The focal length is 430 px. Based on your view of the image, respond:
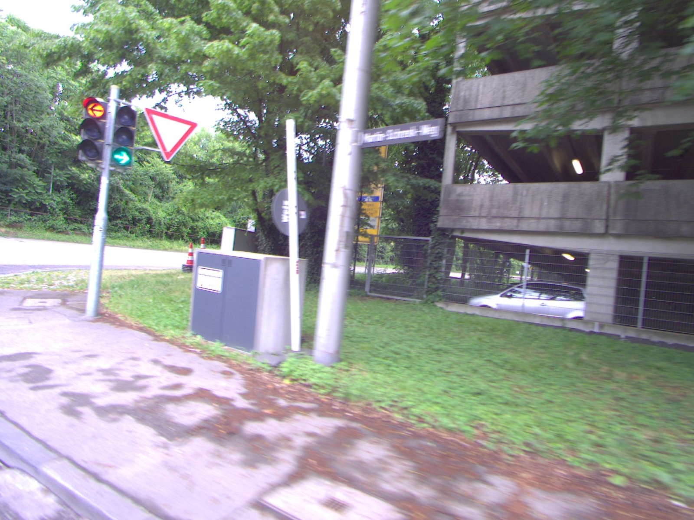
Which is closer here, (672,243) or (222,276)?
(222,276)

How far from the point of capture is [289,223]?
5.57 m

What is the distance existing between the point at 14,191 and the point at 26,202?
110 centimetres

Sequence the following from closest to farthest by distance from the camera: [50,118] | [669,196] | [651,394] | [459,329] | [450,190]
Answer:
[651,394] < [459,329] < [669,196] < [450,190] < [50,118]

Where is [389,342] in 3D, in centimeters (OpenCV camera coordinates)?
(66, 121, 650)

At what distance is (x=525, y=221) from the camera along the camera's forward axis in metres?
10.6

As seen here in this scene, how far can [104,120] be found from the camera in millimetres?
6633

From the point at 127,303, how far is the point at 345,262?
16.8ft

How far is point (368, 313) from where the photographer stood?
9160 millimetres

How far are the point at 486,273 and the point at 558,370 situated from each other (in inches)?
405

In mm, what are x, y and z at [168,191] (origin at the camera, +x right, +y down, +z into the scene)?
(-16203, -5984, 40033)

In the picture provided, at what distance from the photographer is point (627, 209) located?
9335mm

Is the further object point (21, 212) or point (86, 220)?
point (86, 220)

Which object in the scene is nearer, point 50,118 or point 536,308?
point 536,308

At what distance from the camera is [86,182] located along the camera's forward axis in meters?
31.2

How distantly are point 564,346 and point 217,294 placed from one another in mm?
5605

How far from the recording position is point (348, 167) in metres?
5.11

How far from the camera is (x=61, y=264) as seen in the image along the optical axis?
15.2 metres

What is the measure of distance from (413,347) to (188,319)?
3810mm

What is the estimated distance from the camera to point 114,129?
22.0 ft

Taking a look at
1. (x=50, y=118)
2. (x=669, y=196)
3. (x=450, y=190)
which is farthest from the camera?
(x=50, y=118)

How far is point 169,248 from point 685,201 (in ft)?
112

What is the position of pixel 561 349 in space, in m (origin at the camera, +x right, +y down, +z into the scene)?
(3.53, 1.42, 6.82)
